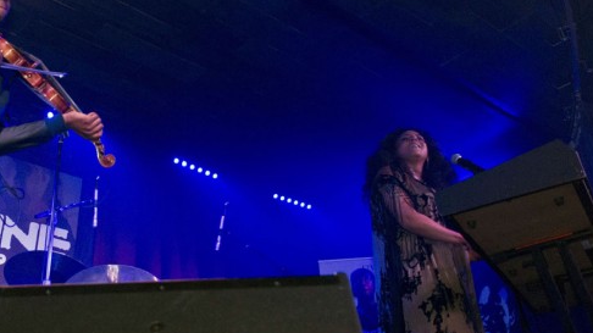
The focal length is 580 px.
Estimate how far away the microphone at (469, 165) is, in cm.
244.9
